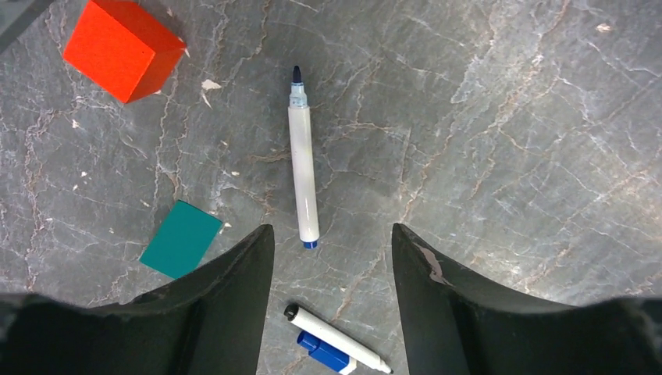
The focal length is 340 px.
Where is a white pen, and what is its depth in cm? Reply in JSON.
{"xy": [300, 109], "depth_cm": 14.1}
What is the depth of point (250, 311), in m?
0.105
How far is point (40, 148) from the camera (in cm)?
16.2
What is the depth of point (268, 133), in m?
0.153
